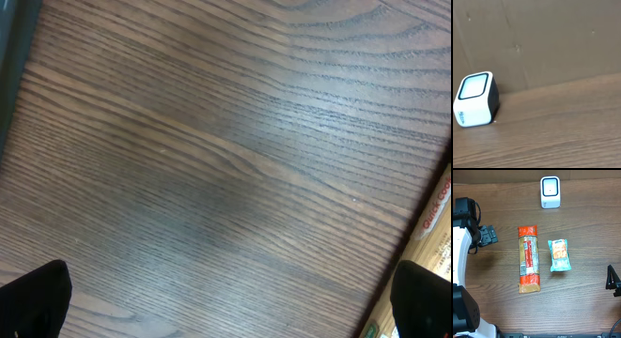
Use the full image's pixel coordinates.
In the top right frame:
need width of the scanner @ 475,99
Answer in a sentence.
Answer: The breadth of the scanner @ 475,99 is about 119 mm.
